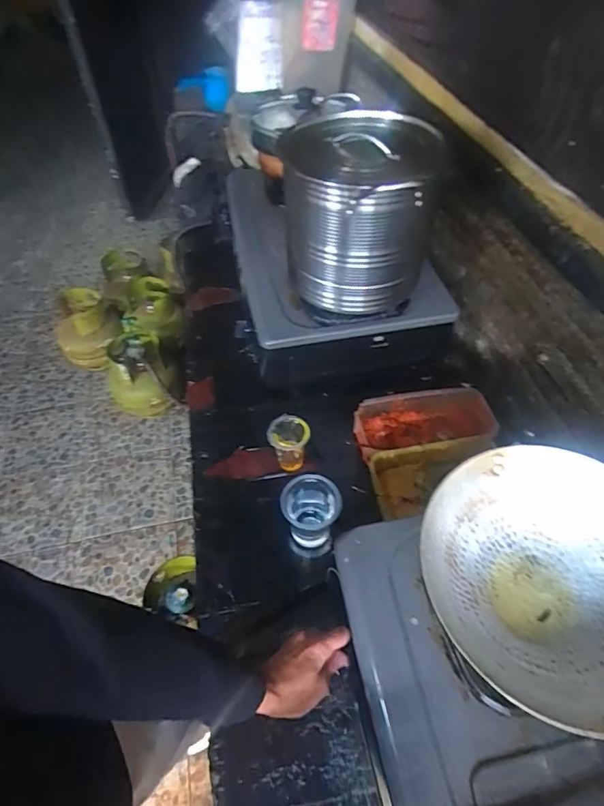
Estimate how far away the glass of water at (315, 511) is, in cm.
74.8
